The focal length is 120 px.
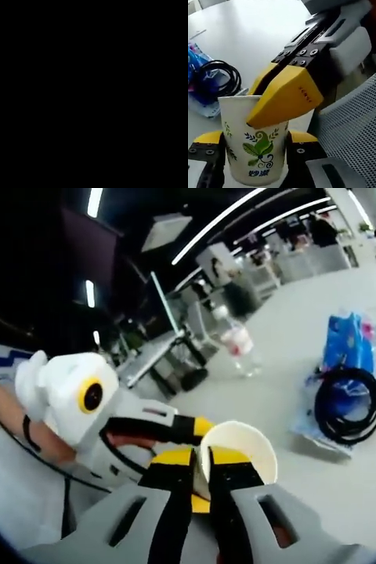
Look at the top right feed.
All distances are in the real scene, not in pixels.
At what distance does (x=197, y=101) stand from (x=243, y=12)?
69.2cm

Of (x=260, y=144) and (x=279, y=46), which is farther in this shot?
(x=279, y=46)

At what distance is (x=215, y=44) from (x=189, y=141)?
0.355 metres

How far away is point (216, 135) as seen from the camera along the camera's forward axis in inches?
3.63

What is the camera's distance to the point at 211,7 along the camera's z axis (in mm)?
849

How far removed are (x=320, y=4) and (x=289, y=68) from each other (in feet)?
0.286

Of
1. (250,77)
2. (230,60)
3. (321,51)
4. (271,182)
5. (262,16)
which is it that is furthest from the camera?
(262,16)

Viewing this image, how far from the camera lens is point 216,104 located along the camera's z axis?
0.696 feet

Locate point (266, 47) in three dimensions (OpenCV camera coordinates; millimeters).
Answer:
(-47, -152, 378)

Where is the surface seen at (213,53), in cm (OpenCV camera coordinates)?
(-22.1, -13.2, 33.7)

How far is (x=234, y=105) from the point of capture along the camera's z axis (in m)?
0.082

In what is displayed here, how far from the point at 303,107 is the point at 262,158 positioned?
0.165 feet

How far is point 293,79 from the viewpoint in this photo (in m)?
0.064

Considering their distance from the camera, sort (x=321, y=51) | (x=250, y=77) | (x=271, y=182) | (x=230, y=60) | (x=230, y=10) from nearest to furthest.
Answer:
(x=321, y=51)
(x=271, y=182)
(x=250, y=77)
(x=230, y=60)
(x=230, y=10)

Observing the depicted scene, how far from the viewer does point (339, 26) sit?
0.071 metres

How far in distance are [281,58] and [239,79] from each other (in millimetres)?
172

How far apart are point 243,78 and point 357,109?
0.251m

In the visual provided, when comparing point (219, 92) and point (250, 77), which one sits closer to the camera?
point (219, 92)

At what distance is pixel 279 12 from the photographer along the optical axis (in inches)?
26.24

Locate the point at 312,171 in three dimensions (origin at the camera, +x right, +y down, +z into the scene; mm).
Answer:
(19, 44, 59)

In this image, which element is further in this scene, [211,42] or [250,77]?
[211,42]

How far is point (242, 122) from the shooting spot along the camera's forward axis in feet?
0.272

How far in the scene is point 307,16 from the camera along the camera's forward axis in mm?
670
